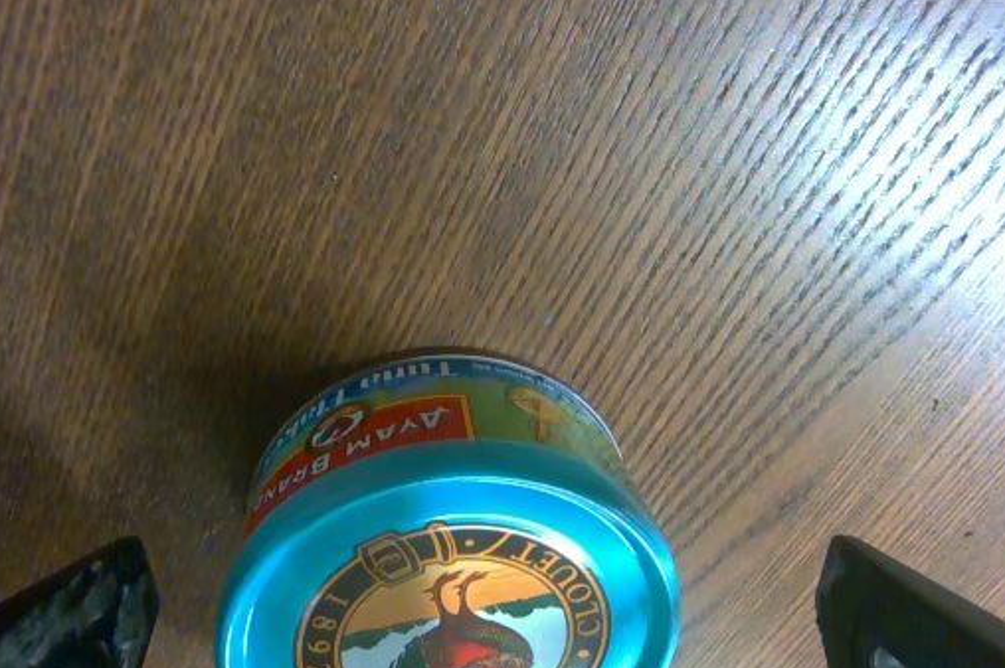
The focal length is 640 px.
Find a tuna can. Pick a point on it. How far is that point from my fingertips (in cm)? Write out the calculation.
Where the fingertips would meet: pixel (489, 571), depth ≈ 9.5 cm
Tuna can: pixel (454, 566), depth ≈ 9.4 cm
Forward = object depth − fingertip depth = 9.4 − 9.5 = -0.1 cm
Right of the fingertips ≈ -0.5 cm
Down from the fingertips ≈ -0.1 cm
Straight-line distance = √(forward² + right² + down²) = √((-0.1)² + (-0.5)² + (-0.1)²) = 0.5 cm
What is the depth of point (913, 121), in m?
0.110
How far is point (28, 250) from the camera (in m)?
0.099
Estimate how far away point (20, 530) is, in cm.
11.8
